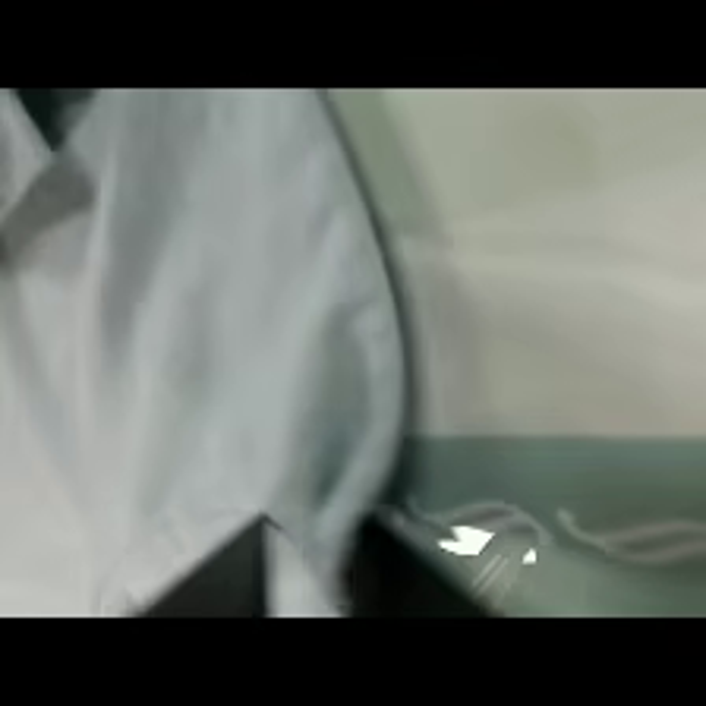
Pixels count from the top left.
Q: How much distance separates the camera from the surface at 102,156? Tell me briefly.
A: The z-distance from the camera to the surface at 102,156 is 18.5 cm.
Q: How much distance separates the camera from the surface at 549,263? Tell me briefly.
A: The z-distance from the camera to the surface at 549,263 is 12.2 cm.
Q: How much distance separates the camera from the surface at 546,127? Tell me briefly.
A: The z-distance from the camera to the surface at 546,127 is 11.5 cm.
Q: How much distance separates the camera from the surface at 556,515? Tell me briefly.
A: The z-distance from the camera to the surface at 556,515 is 14.5 cm.
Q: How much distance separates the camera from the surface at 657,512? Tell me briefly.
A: The z-distance from the camera to the surface at 657,512 is 13.0 cm.
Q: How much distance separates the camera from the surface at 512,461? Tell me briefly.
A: The z-distance from the camera to the surface at 512,461 is 14.6 cm.
